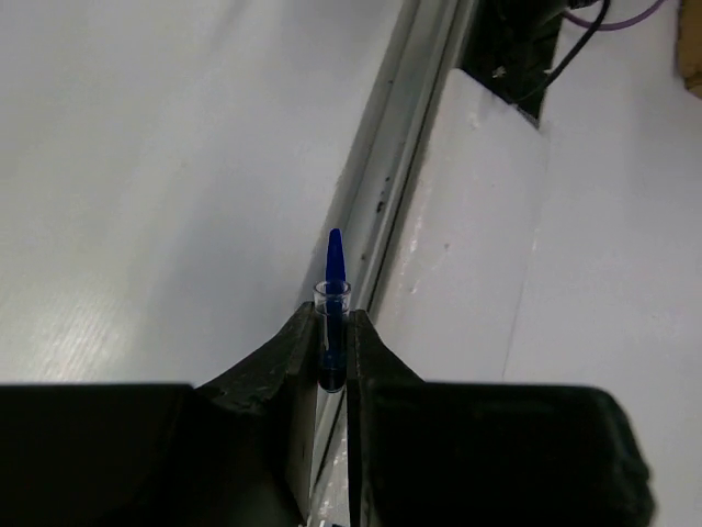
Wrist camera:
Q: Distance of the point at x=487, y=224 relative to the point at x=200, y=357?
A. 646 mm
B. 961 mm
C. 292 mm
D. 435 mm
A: C
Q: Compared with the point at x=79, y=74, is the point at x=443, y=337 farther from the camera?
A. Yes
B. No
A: A
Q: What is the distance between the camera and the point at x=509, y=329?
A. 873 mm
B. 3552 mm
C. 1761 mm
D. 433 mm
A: D
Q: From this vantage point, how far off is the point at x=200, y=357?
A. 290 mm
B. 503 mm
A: A
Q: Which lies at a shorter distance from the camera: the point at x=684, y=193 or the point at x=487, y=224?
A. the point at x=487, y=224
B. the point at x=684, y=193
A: A
